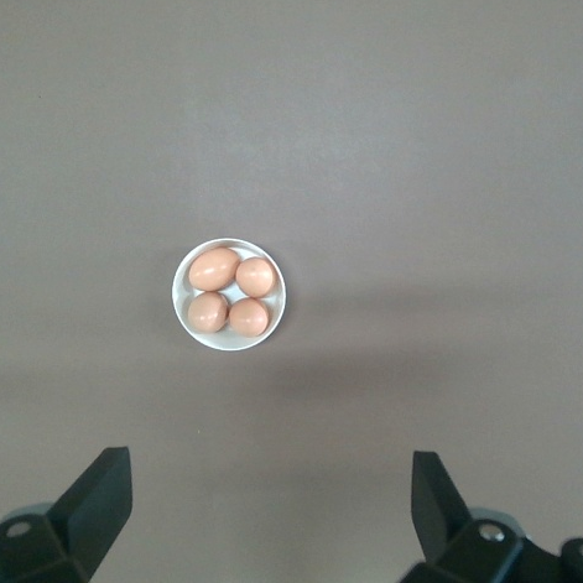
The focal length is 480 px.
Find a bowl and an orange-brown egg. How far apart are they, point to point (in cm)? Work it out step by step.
Bowl: pixel (225, 341), depth ≈ 51.4 cm
Orange-brown egg: pixel (207, 313), depth ≈ 50.1 cm
Difference across the image ≈ 3.4 cm
Depth difference = 51.4 - 50.1 = 1.3 cm
Total distance = √(difference across the image² + depth difference²) = √(3.4² + 1.3²) = 3.6 cm
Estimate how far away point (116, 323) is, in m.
0.56
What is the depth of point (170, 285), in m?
0.55
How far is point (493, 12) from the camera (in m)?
0.50
